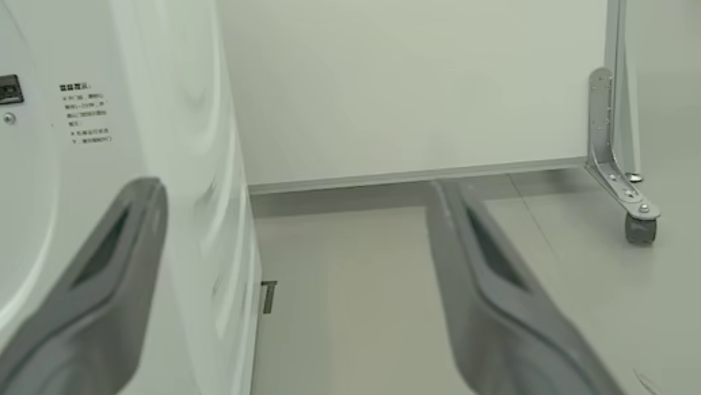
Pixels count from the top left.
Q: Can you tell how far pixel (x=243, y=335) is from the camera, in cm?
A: The z-distance from the camera to pixel (x=243, y=335) is 80.6 cm.
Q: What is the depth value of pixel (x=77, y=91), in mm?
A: Pixel (x=77, y=91) has a depth from the camera of 446 mm.
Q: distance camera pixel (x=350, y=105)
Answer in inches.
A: The depth of pixel (x=350, y=105) is 44.2 in.
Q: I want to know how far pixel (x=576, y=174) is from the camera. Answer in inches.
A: From the viewpoint of this photo, pixel (x=576, y=174) is 52.1 in away.
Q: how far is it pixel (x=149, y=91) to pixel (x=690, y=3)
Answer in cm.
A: The 3D distance between pixel (x=149, y=91) and pixel (x=690, y=3) comes to 233.0 cm.
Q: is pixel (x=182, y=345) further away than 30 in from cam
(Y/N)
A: N
